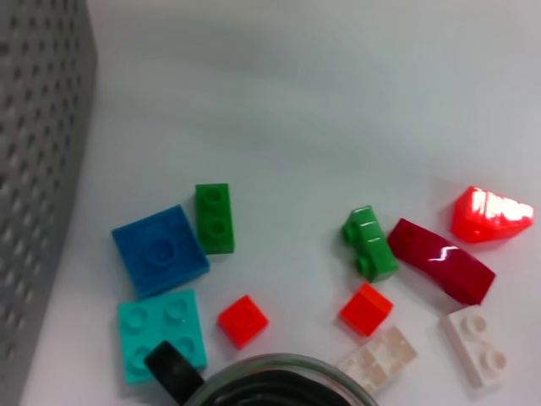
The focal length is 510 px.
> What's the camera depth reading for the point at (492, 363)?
213 millimetres
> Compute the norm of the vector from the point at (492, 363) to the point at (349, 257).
72 millimetres
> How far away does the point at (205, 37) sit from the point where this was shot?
279 millimetres
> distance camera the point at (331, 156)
258 millimetres
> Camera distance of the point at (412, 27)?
301 millimetres
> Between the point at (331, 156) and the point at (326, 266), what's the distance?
58 millimetres
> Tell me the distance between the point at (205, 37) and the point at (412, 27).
120 millimetres
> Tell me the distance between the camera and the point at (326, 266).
233 millimetres
